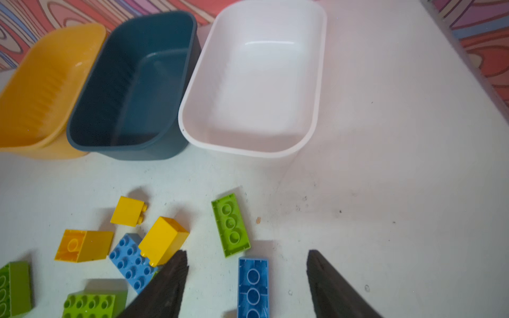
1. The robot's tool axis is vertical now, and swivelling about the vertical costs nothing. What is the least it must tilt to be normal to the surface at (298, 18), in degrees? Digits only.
80
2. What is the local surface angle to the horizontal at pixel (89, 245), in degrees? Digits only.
89
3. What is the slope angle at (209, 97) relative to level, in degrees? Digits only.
81
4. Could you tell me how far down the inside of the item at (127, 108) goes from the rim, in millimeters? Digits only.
64
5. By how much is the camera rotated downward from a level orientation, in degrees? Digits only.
67
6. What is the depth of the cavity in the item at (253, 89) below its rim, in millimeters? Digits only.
62
